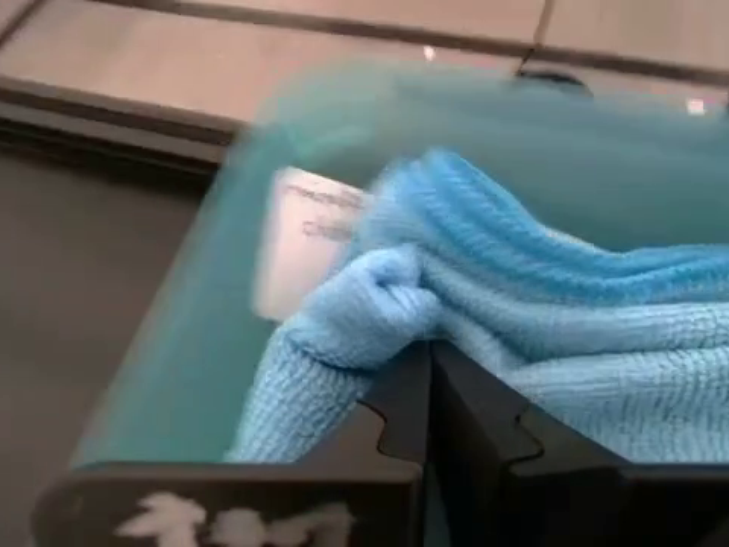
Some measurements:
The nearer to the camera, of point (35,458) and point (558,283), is point (558,283).
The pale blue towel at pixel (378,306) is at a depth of 9 centimeters.
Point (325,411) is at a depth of 10 centimeters.
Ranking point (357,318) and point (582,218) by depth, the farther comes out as point (582,218).
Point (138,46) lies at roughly 155 centimeters from the camera.
